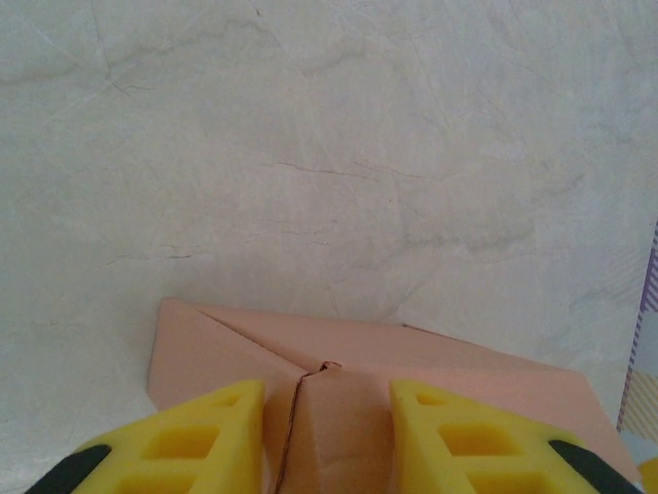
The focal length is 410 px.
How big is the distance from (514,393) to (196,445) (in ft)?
0.347

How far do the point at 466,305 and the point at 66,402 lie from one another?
24.5 centimetres

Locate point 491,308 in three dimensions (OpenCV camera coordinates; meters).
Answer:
(0.131, 0.046, 0.311)

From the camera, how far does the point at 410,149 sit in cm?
23.9

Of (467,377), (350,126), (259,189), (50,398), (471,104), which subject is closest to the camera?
(467,377)

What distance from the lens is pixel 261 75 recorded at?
0.178 metres

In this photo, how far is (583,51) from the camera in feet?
1.153

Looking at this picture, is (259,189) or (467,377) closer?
(467,377)

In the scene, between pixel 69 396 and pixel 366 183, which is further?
pixel 366 183

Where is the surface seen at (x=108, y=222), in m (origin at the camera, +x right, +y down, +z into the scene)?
(-0.080, -0.010, 0.150)

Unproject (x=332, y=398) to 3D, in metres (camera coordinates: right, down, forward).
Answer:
(0.002, 0.032, 0.085)

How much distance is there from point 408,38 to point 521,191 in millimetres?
159

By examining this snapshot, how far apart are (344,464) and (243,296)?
0.114 m

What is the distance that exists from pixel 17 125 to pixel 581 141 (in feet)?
1.371

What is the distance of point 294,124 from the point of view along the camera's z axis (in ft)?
0.628

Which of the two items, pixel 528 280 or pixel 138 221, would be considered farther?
pixel 528 280

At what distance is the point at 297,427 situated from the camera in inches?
3.28

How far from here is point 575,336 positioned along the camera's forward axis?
41.0 centimetres

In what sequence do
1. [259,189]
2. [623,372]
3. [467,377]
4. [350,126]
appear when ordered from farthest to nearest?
[623,372] → [350,126] → [259,189] → [467,377]

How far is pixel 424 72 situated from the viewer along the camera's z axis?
0.238 meters

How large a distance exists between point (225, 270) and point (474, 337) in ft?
0.678

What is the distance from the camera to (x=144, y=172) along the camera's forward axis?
15.5 centimetres

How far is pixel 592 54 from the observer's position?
1.185ft
